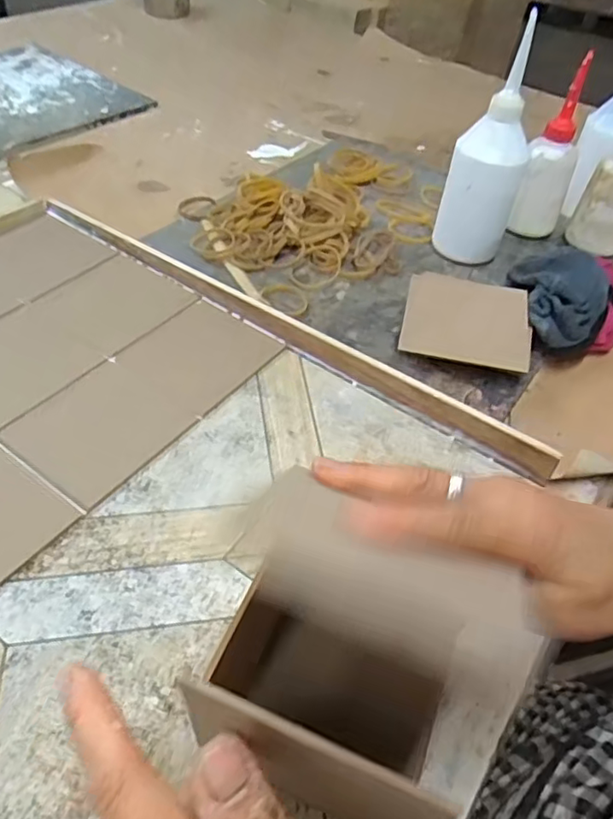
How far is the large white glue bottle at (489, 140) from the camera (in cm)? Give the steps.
Opposite edges: (535, 6), (450, 260)
Physical span ≈ 25.8 cm
Apparent span = √((535 − 450)² + (260 − 6)²) = 268 px
Focal length ≈ 600 px
Distance from the camera = focal length × physical span / apparent span = 600 × 25.8 / 268 = 57.8 cm
